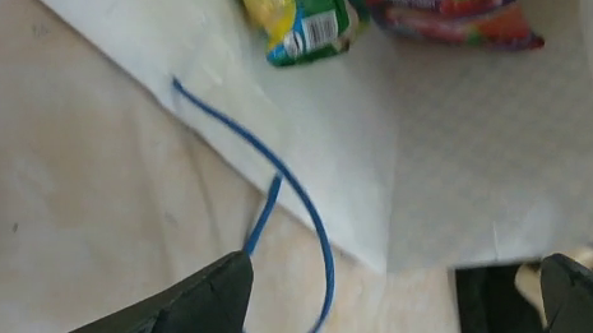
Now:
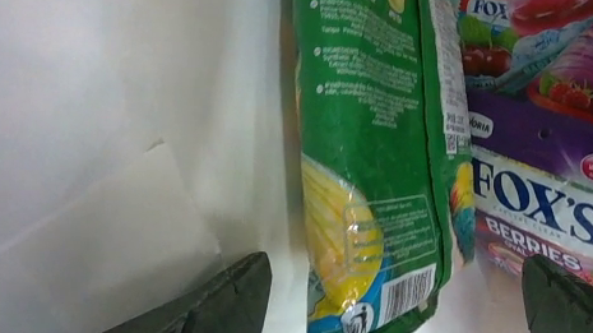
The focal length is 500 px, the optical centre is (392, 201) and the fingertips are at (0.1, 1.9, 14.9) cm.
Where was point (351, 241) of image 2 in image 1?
out of view
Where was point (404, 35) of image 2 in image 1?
out of view
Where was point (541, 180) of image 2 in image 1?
out of view
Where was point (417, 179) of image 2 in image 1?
out of view
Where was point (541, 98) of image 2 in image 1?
out of view
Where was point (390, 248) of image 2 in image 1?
out of view
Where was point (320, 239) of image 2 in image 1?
[256, 2]
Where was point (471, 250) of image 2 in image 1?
[366, 13]
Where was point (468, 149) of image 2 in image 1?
out of view
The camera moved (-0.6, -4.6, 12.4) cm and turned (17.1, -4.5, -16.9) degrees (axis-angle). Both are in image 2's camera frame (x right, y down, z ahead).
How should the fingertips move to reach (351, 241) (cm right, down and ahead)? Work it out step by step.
In image 1: out of view, so can't triangulate
Estimated depth ≈ 14.1 cm
Right of the camera = (x - centre x) × depth / focal length = (351 - 392) × 14.1 / 500 = -1.2 cm
Down from the camera = (y - centre y) × depth / focal length = (241 - 201) × 14.1 / 500 = 1.1 cm
Offset = (right, down, depth) - fingertips = (-1.2, 1.1, 14.1) - (0.1, 1.9, 14.9) = (-1.3, -0.8, -0.8) cm
Would closing now pinch that exact spot? maybe
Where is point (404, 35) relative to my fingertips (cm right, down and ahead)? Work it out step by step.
In image 1: out of view, so can't triangulate
Estimated depth ≈ 16.8 cm
Right of the camera = (x - centre x) × depth / focal length = (404 - 392) × 16.8 / 500 = 0.4 cm
Down from the camera = (y - centre y) × depth / focal length = (35 - 201) × 16.8 / 500 = -5.6 cm
Offset = (right, down, depth) - fingertips = (0.4, -5.6, 16.8) - (0.1, 1.9, 14.9) = (0.3, -7.5, 1.9) cm
Would closing now pinch that exact spot? no
